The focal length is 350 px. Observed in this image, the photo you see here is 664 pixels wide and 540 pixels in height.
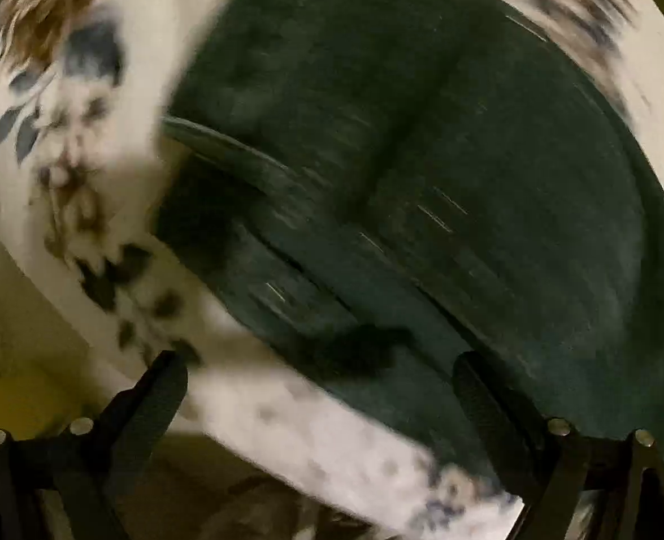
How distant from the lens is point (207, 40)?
0.108m

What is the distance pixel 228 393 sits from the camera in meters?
0.144

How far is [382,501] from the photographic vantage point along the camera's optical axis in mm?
158

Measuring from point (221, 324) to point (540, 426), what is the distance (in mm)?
120

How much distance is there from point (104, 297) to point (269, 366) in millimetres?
83

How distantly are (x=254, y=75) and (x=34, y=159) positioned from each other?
0.395 ft

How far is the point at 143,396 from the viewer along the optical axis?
0.081 meters

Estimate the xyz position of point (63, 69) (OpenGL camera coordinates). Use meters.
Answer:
(-0.133, 0.097, -0.110)

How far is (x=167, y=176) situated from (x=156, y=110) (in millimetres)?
30

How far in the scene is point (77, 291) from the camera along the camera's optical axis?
0.440ft

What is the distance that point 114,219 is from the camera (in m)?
0.126

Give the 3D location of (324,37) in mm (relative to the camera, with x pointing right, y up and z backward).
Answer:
(-2, 82, -102)

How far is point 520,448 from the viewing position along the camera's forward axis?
0.067m

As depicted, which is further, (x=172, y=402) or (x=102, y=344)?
(x=102, y=344)

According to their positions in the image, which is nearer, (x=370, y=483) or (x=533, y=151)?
(x=533, y=151)

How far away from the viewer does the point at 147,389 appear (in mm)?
85

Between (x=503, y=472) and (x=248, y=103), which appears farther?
(x=248, y=103)
